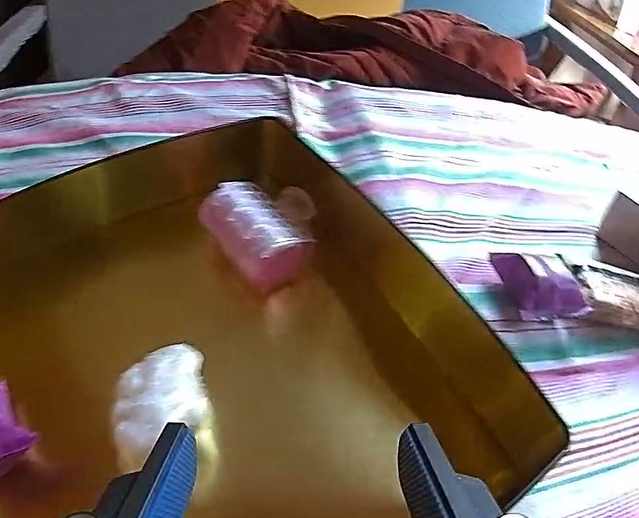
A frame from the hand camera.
Q1. Could you estimate how far the pink ribbed roll at (x=256, y=233) is from the camera? In cm, please. Answer in a sentence.
A1. From the look of it, the pink ribbed roll at (x=256, y=233) is 26.0 cm from the camera.

Q2. Camera-wise, the maroon cloth at (x=369, y=44) or the white cotton wad at (x=159, y=393), which is closer? Answer in a sentence.
A2. From the camera's viewpoint, the closer of the maroon cloth at (x=369, y=44) and the white cotton wad at (x=159, y=393) is the white cotton wad.

Q3. Could you estimate how far the surface at (x=342, y=477) is from the camera? In cm, please. Answer in a sentence.
A3. From the lens, the surface at (x=342, y=477) is about 20.5 cm away.

Q4. I want to know how far the surface at (x=472, y=58) is from the camera. In cm, please. Answer in a sentence.
A4. The distance from the camera to the surface at (x=472, y=58) is 59.4 cm.

Q5. Depth reading at the surface at (x=40, y=173)? In cm, please. Answer in a sentence.
A5. Measured from the camera, the surface at (x=40, y=173) is 34.4 cm away.

Q6. How much is the distance from the pink ribbed roll at (x=256, y=233) to the white cotton wad at (x=159, y=393)? In cm, please. Answer in a sentence.
A6. Measured point to point, the pink ribbed roll at (x=256, y=233) and the white cotton wad at (x=159, y=393) are 10.8 cm apart.

Q7. Is the surface at (x=506, y=95) further back in the scene than the surface at (x=201, y=499)? Write 1 for yes and 0 for no.
A7. 1

